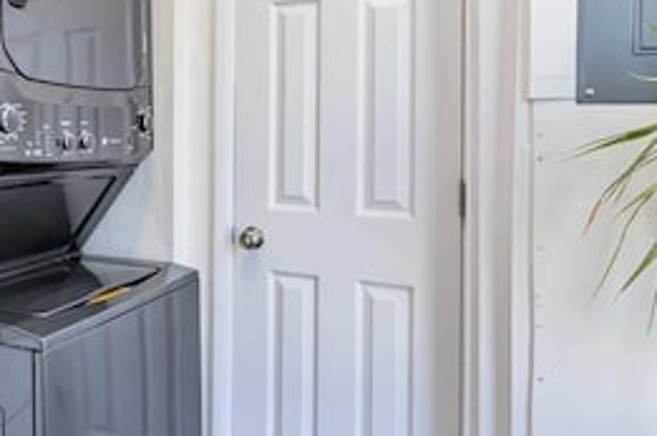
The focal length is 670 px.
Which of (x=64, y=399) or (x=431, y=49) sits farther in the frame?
(x=431, y=49)

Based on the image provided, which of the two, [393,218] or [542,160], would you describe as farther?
[393,218]

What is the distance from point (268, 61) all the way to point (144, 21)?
0.41 meters

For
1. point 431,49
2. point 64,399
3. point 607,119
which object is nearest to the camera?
point 64,399

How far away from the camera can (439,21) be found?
6.33 feet

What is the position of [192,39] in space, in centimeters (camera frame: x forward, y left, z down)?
(210, 45, -59)

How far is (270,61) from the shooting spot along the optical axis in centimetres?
207

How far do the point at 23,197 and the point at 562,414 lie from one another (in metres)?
1.37

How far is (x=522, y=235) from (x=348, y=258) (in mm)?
527

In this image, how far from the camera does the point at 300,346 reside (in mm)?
2149

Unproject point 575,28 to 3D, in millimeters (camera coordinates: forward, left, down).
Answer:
(1625, -530, -436)

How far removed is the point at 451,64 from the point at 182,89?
2.66 feet

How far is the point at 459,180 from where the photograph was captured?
197 cm

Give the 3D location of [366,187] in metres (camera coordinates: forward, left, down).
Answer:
(2.05, -0.09, -0.10)

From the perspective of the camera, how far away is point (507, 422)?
74.7 inches

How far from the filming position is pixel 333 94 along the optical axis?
2.03 m

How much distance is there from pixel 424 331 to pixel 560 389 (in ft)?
1.32

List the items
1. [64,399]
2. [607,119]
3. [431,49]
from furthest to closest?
[431,49]
[607,119]
[64,399]

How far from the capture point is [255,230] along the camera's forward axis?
2.14 meters

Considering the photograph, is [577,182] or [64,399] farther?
[577,182]

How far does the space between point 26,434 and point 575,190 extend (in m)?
1.31

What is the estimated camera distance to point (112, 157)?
174 cm

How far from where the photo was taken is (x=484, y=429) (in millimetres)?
1915
